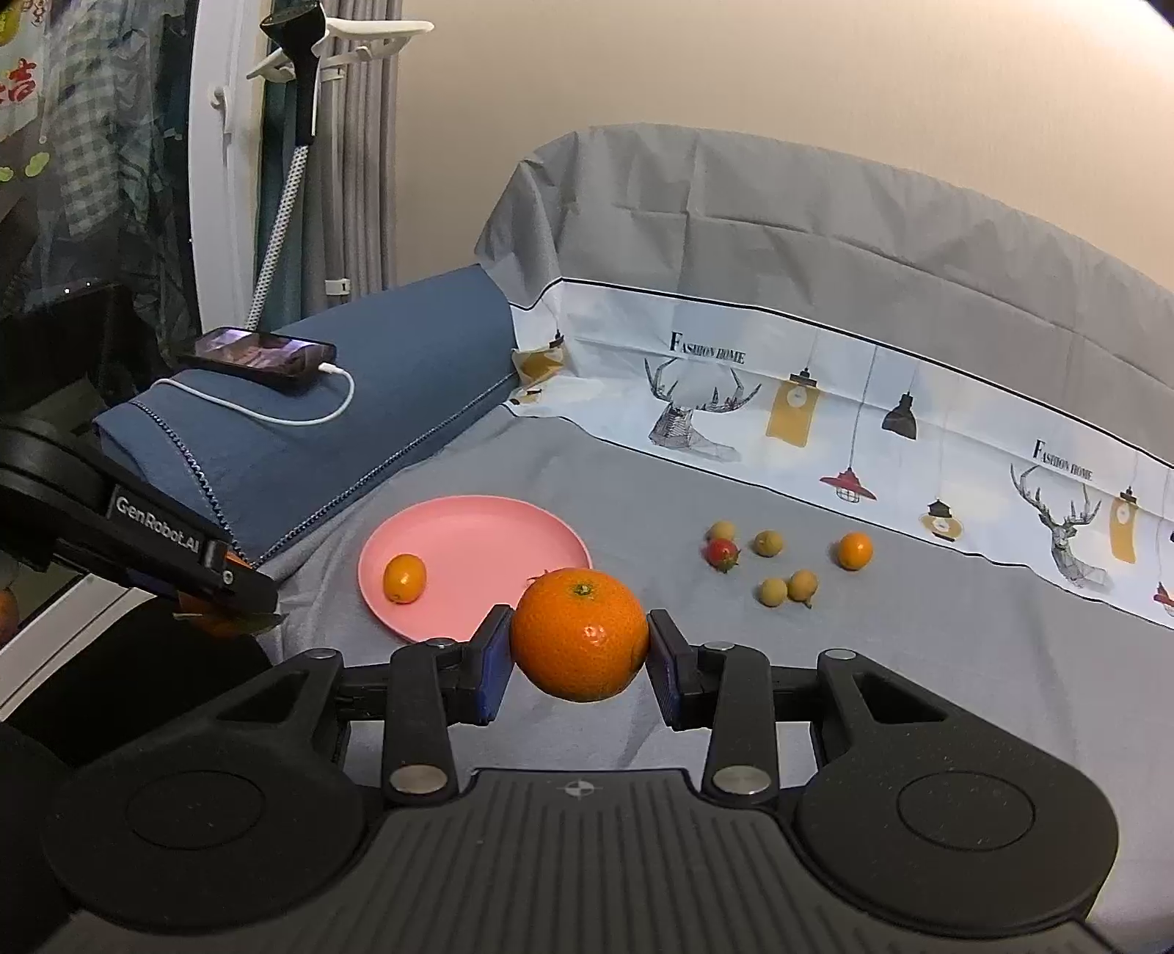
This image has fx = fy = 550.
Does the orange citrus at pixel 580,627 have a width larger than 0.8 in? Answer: Yes.
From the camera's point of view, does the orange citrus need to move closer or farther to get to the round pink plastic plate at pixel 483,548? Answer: Farther.
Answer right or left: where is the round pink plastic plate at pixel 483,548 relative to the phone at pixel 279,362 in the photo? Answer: Right.
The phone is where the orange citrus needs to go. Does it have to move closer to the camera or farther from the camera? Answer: Farther.
